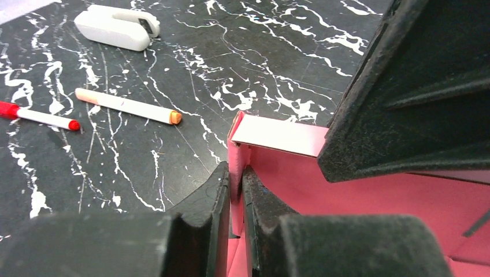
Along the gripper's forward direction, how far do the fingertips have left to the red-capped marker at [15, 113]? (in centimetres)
10.0 cm
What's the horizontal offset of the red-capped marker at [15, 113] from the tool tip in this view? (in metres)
Left 0.227 m
